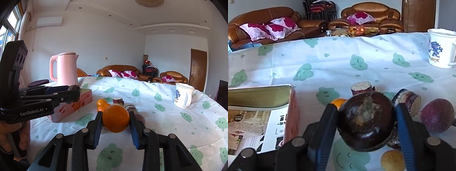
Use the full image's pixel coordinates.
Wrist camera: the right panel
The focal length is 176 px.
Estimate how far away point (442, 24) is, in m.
3.821
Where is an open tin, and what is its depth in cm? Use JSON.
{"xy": [236, 97], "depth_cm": 24.3}
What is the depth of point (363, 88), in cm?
28.7
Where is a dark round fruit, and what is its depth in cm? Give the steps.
Pixel: (367, 120)
Endpoints: (339, 133), (394, 110)
Apparent size = √((394 - 339)² + (133 - 110)²) = 60 px
Real size ≈ 4.0 cm
Distance from the camera = focal length × real size / apparent size = 176 × 4.0 / 60 = 11.7 cm
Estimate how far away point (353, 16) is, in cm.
359.8
